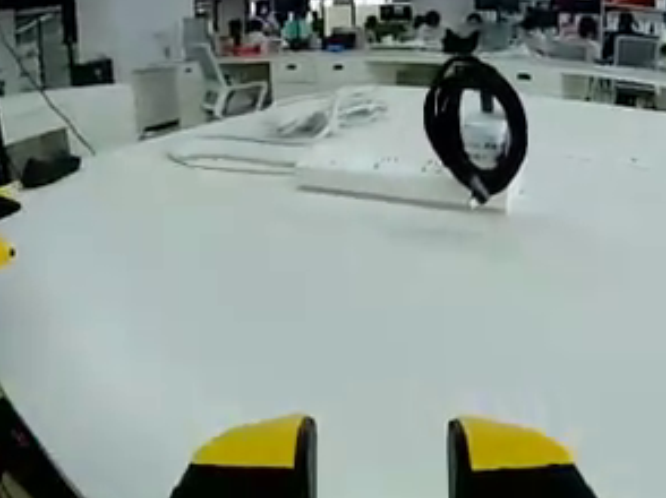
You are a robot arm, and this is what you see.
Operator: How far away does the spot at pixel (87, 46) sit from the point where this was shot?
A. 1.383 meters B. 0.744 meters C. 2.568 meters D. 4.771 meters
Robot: D
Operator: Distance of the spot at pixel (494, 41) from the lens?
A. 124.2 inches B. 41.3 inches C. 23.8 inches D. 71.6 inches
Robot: A
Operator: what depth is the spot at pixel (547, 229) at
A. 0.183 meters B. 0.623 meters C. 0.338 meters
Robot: C
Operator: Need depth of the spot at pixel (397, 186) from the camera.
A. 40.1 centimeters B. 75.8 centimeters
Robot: A
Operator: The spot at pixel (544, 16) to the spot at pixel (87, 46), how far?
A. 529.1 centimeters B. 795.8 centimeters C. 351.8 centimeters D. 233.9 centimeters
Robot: A
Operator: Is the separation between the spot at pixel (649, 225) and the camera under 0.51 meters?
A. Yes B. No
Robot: A
